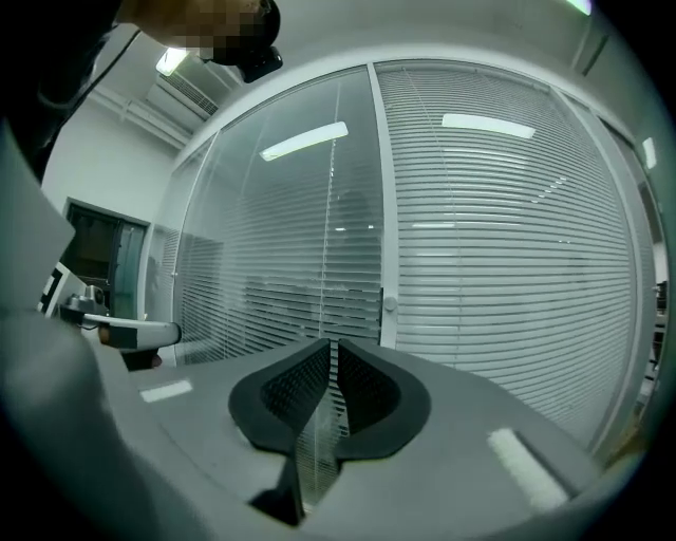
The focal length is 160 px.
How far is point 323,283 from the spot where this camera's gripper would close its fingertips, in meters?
0.366

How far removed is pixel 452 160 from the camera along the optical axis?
39.8 centimetres

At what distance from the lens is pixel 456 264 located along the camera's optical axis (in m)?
0.358

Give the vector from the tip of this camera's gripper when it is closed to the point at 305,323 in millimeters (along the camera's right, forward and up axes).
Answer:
(-90, 360, -121)

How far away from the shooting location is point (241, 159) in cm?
79.6

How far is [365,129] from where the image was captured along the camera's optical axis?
1.715 ft

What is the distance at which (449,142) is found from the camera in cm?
40.9

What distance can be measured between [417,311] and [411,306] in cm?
1.9

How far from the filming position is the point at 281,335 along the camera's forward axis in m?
0.486

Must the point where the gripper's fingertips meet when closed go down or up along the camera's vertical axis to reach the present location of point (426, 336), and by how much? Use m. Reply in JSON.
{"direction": "down", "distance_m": 0.122}

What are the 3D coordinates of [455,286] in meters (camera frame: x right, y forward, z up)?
(0.300, 0.350, -0.051)

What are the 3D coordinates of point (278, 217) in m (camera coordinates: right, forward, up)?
(-0.228, 0.579, 0.191)

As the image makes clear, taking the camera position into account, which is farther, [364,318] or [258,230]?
[258,230]

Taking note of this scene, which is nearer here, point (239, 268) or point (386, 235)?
point (386, 235)

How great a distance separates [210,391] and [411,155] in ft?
2.155

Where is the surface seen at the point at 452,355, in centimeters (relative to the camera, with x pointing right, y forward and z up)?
(29.0, 32.1, -22.4)

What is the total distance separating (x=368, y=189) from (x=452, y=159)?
0.311 meters

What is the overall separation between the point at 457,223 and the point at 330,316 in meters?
0.446

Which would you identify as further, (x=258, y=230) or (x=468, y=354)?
(x=258, y=230)

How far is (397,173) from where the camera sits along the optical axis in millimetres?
453

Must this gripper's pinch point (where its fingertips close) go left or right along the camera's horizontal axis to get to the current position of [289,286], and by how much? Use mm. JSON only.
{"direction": "left", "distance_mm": 149}

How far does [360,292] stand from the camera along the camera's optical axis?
1.412 feet

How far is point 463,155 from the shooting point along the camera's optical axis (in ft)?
1.269

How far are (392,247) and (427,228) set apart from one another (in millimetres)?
114

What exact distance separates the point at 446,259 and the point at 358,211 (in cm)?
28.4
